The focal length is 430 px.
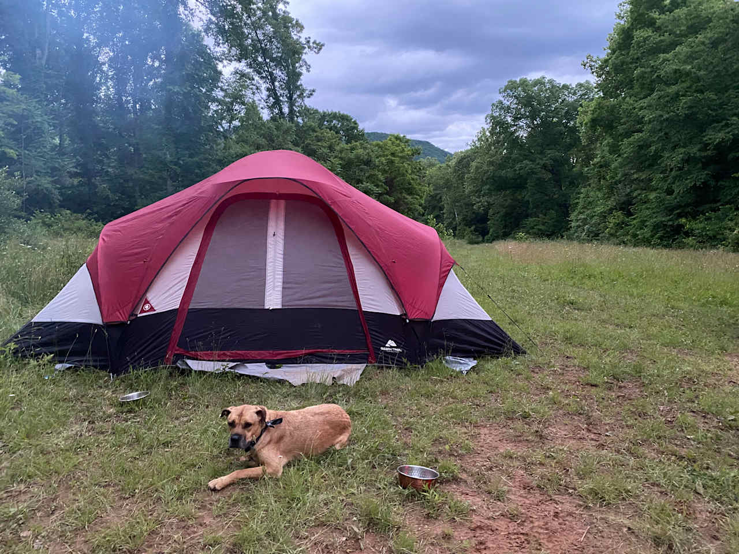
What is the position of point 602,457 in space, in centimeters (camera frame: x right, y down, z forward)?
(162, 125, 299)

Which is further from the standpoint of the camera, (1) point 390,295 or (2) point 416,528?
(1) point 390,295

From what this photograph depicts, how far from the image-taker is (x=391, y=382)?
4141mm

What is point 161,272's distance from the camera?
4277 mm

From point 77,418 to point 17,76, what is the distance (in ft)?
55.6

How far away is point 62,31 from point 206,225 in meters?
20.1

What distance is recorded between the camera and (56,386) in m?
3.78

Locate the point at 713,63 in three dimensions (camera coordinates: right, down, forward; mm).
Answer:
(11684, -7250, 14648)

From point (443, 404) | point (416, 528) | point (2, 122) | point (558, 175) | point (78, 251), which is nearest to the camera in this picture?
point (416, 528)

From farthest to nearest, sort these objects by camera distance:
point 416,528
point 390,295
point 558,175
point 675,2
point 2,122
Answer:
point 558,175
point 675,2
point 2,122
point 390,295
point 416,528

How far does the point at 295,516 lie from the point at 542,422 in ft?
7.15

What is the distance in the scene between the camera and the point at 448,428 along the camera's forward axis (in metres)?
3.39

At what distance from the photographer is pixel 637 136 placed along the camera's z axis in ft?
57.7

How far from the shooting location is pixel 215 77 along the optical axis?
18703 mm

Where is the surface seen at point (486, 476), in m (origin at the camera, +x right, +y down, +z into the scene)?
(0.76, 1.29, 2.79)

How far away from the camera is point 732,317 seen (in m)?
6.38

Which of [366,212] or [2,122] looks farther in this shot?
[2,122]

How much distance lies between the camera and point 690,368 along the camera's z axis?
454 cm

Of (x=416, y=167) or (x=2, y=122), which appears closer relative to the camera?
(x=2, y=122)

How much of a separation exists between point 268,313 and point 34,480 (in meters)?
2.26

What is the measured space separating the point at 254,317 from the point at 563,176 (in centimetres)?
3253

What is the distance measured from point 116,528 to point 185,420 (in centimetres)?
120

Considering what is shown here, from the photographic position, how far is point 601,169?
23656mm
